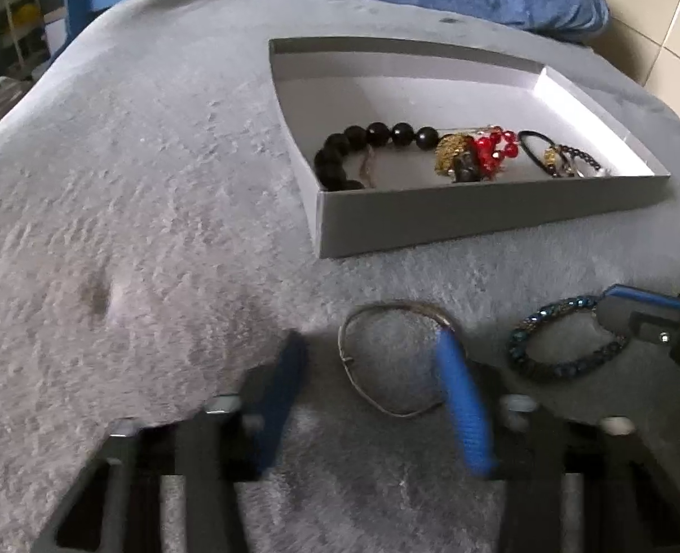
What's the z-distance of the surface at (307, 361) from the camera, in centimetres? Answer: The surface at (307, 361) is at a depth of 11.5 centimetres.
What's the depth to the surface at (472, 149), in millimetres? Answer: The depth of the surface at (472, 149) is 167 millimetres.
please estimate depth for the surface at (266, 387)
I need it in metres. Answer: The estimated depth of the surface at (266, 387) from the camera is 0.088 metres.
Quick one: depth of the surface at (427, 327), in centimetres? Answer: The distance from the camera to the surface at (427, 327) is 12.8 centimetres.
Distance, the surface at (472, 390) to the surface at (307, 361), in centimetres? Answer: As the crow flies, the surface at (472, 390) to the surface at (307, 361) is 5.5 centimetres.
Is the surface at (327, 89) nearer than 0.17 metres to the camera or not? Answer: No.
